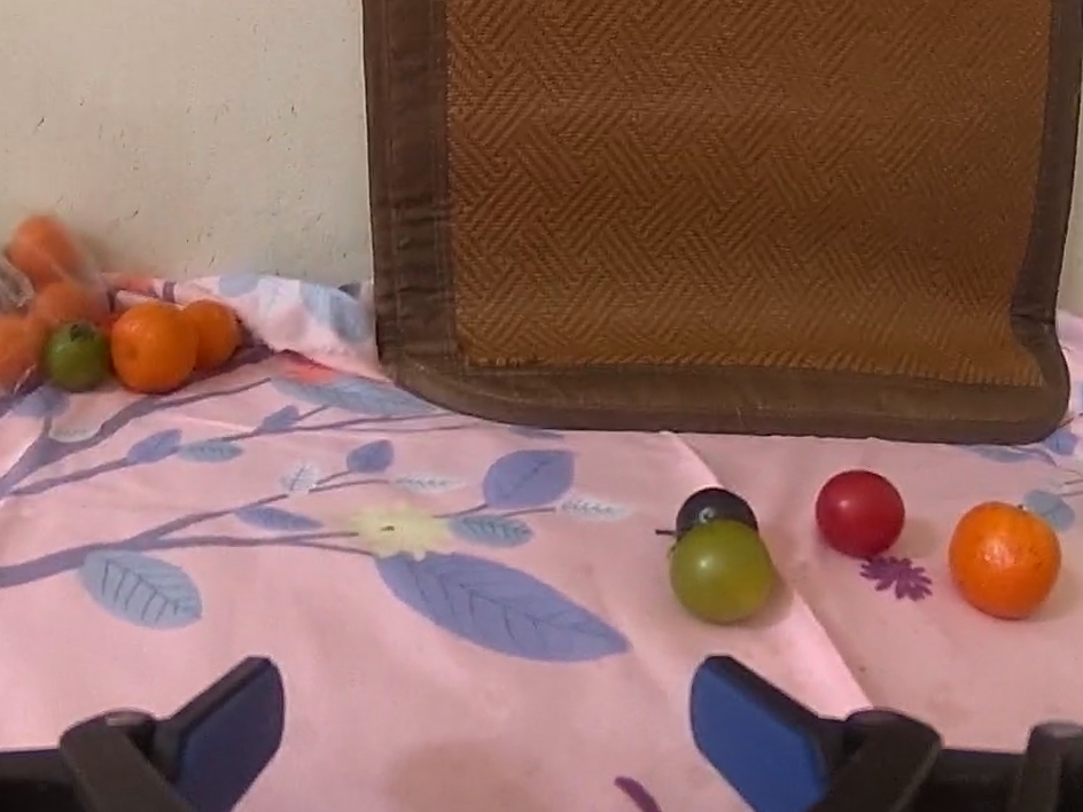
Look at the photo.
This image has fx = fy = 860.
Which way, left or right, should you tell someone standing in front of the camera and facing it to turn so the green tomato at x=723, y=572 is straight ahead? left
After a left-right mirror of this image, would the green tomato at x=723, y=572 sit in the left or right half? left
